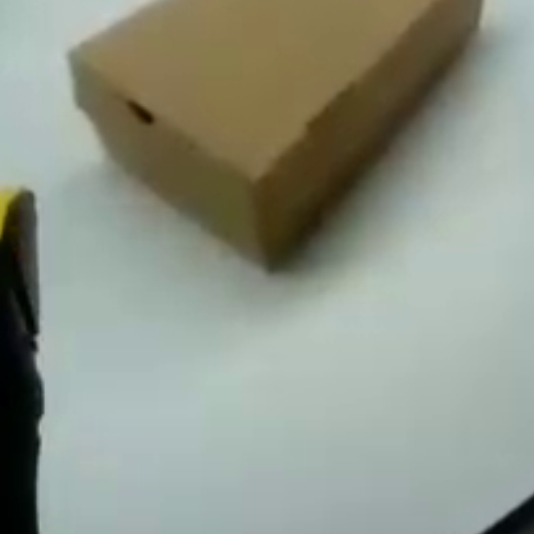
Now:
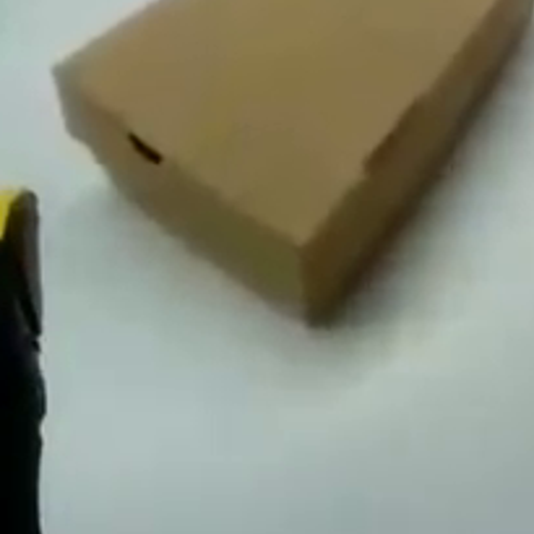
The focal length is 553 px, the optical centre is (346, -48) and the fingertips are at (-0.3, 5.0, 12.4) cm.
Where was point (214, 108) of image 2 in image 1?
[195, 83]
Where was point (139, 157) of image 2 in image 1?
[135, 120]
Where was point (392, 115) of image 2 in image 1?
[330, 93]
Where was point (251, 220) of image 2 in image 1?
[217, 161]
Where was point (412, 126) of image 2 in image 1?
[349, 103]
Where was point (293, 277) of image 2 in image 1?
[247, 213]
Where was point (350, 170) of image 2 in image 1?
[296, 130]
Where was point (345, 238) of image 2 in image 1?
[294, 184]
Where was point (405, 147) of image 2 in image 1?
[345, 120]
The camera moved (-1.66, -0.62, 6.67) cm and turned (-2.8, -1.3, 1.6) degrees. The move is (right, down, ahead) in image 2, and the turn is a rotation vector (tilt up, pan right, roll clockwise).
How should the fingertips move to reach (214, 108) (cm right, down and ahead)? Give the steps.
Same point in image 1: (195, 83)
Lens distortion: small
With the camera's turn undone = (195, 83) rotated by (2.8, 1.3, -1.6) degrees = (213, 58)
Shift in y = 58 − 108 = -50 px
Pixels from centre = 58 − (-48) = 106 px
Depth = (focal length × move down − pixels from centre × move ahead) / shift = (553 × (-0.62) − 106 × 6.67) / (-50) = (-342.86 − 707.02) / (-50) = -1049.88 / (-50) = 21.0 cm
Right of the camera ≈ -5.3 cm
Down from the camera ≈ 6.2 cm
From the fingertips = (right, down, depth) − fingertips = (-5.3, 6.2, 21.0) − (-0.3, 5.0, 12.4) = (-5.0, 1.2, 8.6) cm
Would closing now pinch that exact spot? no
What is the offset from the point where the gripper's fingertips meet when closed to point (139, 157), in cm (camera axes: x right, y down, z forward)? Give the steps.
Same point in image 1: (135, 120)
Lens distortion: noticeable, but triangulation still works here
With the camera's turn undone = (135, 120) rotated by (2.8, 1.3, -1.6) degrees = (156, 95)
Shift in y = 95 − 157 = -62 px
Pixels from centre = 95 − (-48) = 143 px
Depth = (focal length × move down − pixels from centre × move ahead) / shift = (553 × (-0.62) − 143 × 6.67) / (-62) = (-342.86 − 953.81) / (-62) = -1296.67 / (-62) = 20.9 cm
Right of the camera ≈ -8.8 cm
Down from the camera ≈ 8.7 cm
From the fingertips = (right, down, depth) − fingertips = (-8.8, 8.7, 20.9) − (-0.3, 5.0, 12.4) = (-8.5, 3.7, 8.5) cm
Would closing now pinch that exact spot? no
